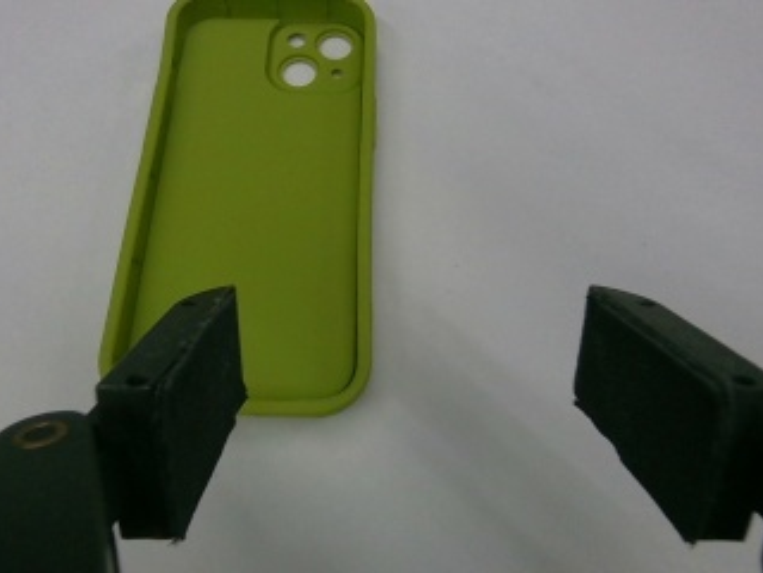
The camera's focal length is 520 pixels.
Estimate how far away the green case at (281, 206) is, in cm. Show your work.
Actual size ≈ 7.7 cm
Edge pixels: (131, 205), (370, 208)
Size in pixels = √((370 - 131)² + (208 - 205)²) = 239 px
Distance from the camera = focal length · actual size / size in pixels = 520 · 7.7 / 239 = 16.8 cm
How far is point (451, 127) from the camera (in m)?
0.188
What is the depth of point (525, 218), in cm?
17.6
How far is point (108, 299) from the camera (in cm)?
16.3
